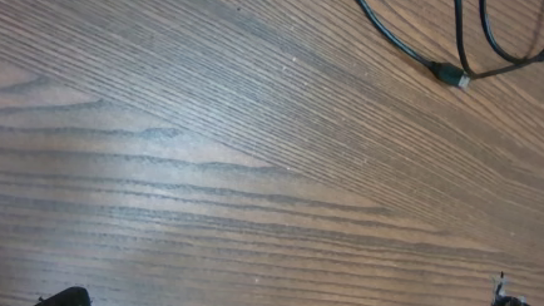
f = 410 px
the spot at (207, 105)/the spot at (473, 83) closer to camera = spot at (207, 105)
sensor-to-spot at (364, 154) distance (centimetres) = 32.5
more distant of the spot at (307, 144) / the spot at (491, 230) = spot at (491, 230)
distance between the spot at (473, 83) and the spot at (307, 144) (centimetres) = 18.6
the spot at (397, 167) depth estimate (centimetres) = 33.8
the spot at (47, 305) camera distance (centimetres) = 8.2
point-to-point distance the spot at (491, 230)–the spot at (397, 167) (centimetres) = 13.2
